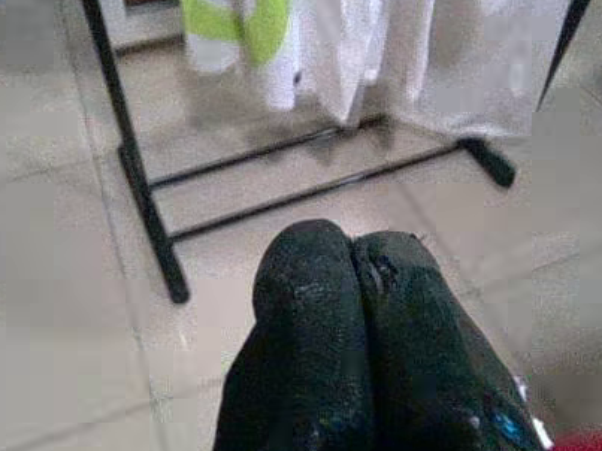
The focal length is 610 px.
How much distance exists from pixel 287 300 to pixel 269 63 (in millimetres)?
864

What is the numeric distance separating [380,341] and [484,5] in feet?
3.386

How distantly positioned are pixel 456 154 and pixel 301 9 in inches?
20.17

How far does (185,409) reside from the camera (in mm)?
891

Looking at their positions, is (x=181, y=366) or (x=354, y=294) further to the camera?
(x=181, y=366)

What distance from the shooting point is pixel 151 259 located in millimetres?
1046

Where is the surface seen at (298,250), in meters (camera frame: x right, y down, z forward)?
(0.000, 0.003, 0.079)

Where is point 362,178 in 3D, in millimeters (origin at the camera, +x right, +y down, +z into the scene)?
(117, -87, 1163)

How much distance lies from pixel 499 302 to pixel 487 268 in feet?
0.224

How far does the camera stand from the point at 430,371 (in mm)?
63

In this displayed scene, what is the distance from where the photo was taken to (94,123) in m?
1.247

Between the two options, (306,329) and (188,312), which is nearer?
(306,329)

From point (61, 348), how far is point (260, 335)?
3.110ft

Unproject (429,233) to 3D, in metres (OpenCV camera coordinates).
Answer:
(0.231, 0.017, 1.095)

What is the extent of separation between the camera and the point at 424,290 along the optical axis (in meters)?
0.073

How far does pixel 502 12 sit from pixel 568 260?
1.457 ft

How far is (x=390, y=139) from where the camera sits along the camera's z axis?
1.235 meters

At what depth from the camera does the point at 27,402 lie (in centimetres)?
88.0

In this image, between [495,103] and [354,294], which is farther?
[495,103]

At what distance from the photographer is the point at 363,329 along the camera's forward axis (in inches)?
2.82

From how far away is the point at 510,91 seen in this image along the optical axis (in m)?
1.129
